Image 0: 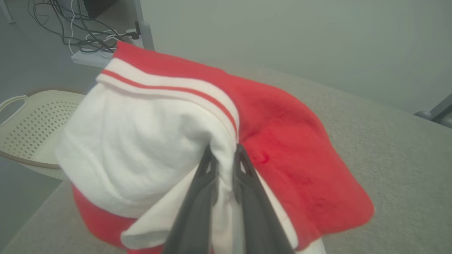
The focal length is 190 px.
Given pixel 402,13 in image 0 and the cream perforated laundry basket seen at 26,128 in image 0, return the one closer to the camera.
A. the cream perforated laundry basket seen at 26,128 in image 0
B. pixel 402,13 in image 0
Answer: B. pixel 402,13 in image 0
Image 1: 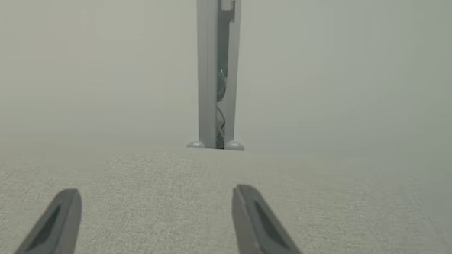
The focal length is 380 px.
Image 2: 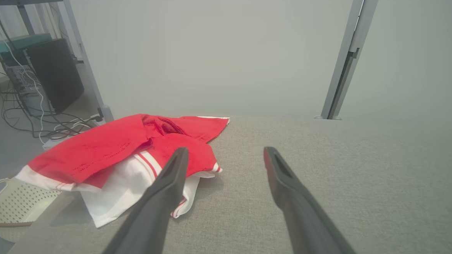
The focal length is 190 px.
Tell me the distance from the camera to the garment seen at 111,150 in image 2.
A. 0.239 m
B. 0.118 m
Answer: A. 0.239 m
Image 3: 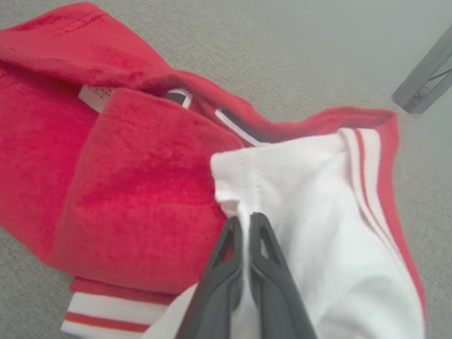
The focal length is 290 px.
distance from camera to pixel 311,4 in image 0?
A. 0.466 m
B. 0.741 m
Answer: A. 0.466 m
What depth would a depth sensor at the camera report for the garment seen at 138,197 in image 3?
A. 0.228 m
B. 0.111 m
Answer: B. 0.111 m
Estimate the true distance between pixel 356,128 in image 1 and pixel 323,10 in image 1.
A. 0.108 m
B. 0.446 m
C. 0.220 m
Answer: C. 0.220 m
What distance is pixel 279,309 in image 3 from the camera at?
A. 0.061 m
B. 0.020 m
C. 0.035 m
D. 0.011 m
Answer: A. 0.061 m
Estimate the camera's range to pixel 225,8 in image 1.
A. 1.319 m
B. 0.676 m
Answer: B. 0.676 m
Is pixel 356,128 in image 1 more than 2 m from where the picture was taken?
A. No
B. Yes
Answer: A. No
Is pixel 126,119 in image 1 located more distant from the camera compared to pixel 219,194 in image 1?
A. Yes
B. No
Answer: A. Yes
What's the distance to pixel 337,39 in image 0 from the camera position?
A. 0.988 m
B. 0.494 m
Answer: B. 0.494 m
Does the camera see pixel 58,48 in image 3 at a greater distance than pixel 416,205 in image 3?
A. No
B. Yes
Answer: A. No
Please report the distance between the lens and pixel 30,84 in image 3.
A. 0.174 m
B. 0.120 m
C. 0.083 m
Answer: A. 0.174 m
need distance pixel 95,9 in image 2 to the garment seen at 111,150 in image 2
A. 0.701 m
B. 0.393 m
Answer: A. 0.701 m
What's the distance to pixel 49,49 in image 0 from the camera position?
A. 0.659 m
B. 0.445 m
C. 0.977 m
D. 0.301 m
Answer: C. 0.977 m
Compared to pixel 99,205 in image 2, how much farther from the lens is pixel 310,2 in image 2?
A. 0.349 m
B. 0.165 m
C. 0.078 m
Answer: A. 0.349 m
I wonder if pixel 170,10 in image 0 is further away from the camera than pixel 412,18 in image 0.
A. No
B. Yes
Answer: B. Yes
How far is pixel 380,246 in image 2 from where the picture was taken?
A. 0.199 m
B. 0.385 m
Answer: A. 0.199 m
